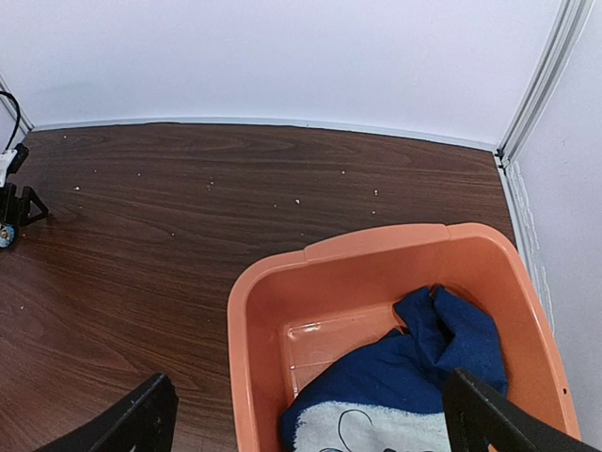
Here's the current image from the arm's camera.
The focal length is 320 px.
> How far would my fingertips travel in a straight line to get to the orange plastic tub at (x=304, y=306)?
236 mm.
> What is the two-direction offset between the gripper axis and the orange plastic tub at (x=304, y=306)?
4 mm left, 122 mm down.
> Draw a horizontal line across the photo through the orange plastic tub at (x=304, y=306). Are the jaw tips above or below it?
Below.
